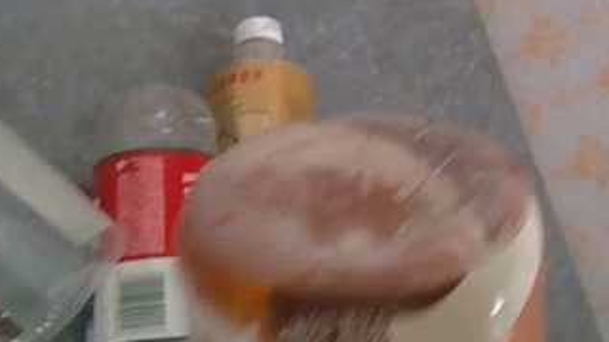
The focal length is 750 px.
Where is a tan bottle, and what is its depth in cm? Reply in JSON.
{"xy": [263, 92], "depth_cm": 42.7}
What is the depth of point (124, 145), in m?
0.362
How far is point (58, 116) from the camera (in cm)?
39.3
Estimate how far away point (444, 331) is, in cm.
9.9
